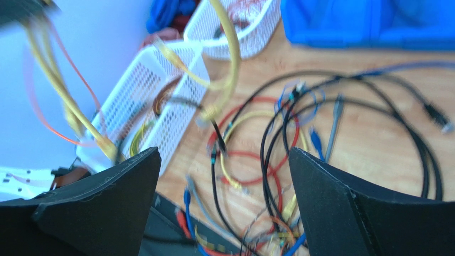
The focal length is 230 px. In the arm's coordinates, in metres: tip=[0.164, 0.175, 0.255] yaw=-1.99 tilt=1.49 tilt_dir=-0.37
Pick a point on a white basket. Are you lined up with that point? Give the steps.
White basket: pixel (255, 36)
Spot straight below the gripper: (308, 223)
Gap right in the image ≈ -0.025 m
Gap up in the image ≈ 0.375 m
Image right, in the arm's axes = (cos(yaw), sin(yaw)) = (cos(-1.99), sin(-1.99)) = (-0.407, -0.913)
Image up, in the arm's axes = (-sin(yaw), cos(yaw)) = (0.913, -0.407)
Move = gap right × image right + gap up × image up = -0.025 × (-0.407, -0.913) + 0.375 × (0.913, -0.407) = (0.353, -0.130) m
New position = tip + move = (0.164, 0.175) + (0.353, -0.130) = (0.517, 0.045) m
Distance to move = √(0.353² + (-0.130)²) = 0.376 m
Lined up (within 0.02 m)? 0.376 ≥ 0.02, so no
